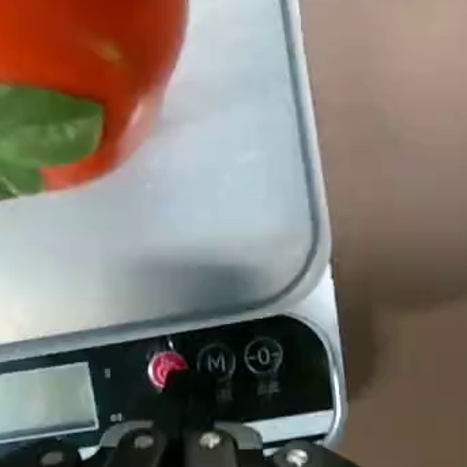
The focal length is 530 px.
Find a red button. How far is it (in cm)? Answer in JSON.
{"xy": [166, 362], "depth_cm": 16.1}
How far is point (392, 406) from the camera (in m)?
0.18
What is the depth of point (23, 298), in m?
0.14
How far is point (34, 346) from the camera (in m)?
0.14
